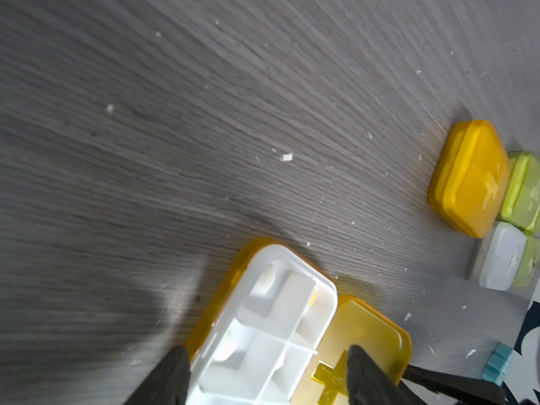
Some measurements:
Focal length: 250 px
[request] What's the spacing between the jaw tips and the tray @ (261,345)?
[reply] 21 mm.
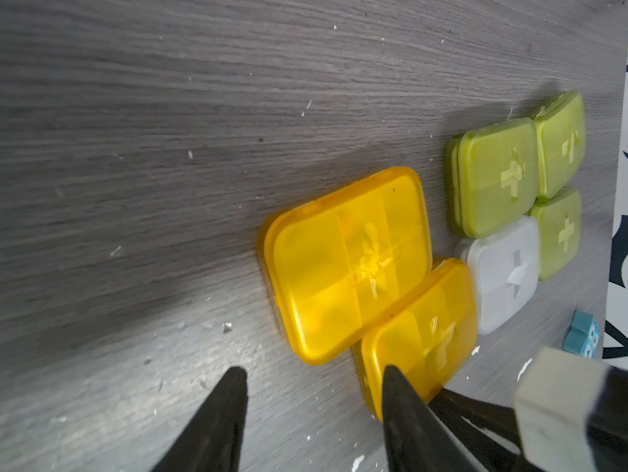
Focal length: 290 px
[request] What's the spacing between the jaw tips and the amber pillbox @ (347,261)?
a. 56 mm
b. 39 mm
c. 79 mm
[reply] a.
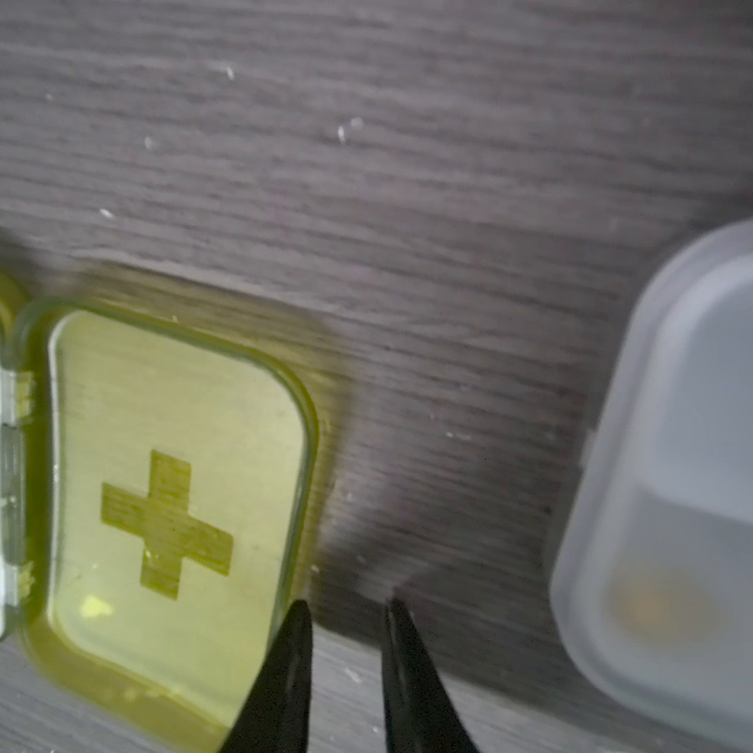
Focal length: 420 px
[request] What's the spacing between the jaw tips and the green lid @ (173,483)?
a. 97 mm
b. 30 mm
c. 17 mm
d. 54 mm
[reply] d.
